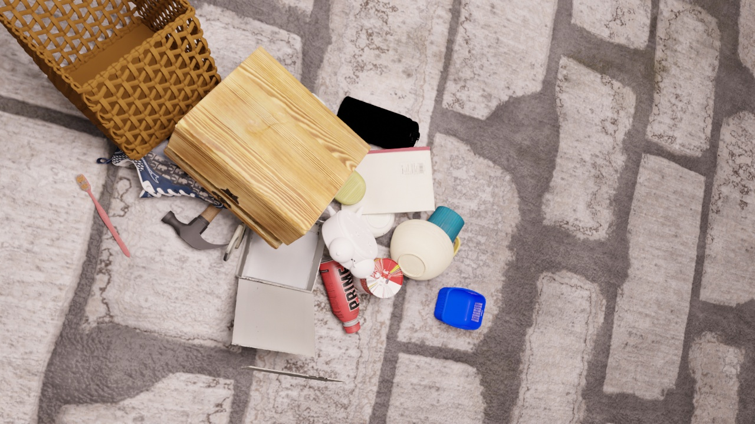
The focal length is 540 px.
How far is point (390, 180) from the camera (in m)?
1.216
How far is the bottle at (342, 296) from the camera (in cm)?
120.9
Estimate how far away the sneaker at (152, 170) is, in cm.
106.1
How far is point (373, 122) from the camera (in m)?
1.202
